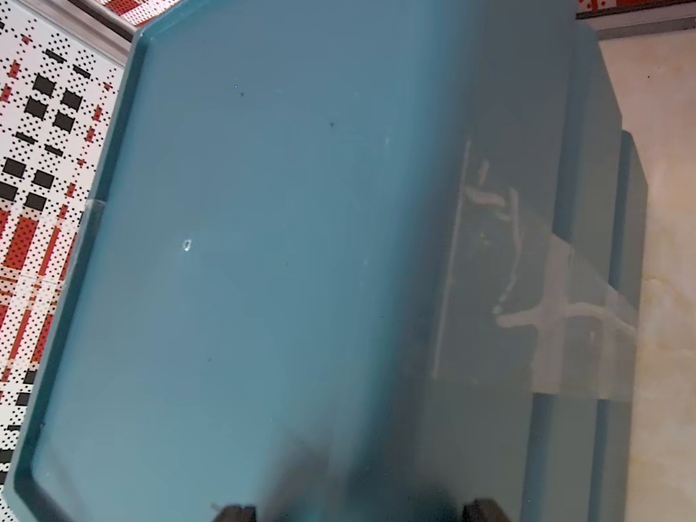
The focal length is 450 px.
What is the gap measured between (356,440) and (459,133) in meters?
0.061

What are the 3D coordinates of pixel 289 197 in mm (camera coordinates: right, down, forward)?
(-15, -15, 119)

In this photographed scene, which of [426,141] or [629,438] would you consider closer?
[426,141]

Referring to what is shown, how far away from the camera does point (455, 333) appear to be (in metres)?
0.092

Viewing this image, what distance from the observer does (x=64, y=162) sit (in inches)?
25.79

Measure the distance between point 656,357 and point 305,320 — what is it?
233 mm

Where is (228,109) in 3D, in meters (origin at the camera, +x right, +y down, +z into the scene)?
(-0.040, -0.047, 0.154)

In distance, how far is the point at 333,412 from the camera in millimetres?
87

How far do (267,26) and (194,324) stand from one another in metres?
0.093

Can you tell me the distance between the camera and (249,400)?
0.108m

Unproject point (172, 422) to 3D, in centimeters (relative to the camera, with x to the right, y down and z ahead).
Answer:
(-5.0, 4.4, 12.8)

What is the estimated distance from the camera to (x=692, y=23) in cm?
29.7

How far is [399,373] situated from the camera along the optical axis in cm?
8.0

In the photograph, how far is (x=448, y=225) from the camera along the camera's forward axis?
91 mm

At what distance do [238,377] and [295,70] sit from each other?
0.082 metres

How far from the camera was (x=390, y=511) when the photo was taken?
7.6cm

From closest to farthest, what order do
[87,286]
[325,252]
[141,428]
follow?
1. [325,252]
2. [141,428]
3. [87,286]

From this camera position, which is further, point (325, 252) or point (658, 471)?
point (658, 471)

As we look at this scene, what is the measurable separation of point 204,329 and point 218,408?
24mm

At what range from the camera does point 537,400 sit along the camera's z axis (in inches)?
5.05

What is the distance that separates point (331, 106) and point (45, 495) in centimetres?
17.2

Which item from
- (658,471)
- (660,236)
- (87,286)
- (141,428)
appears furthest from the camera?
(660,236)

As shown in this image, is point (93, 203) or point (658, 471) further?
point (658, 471)
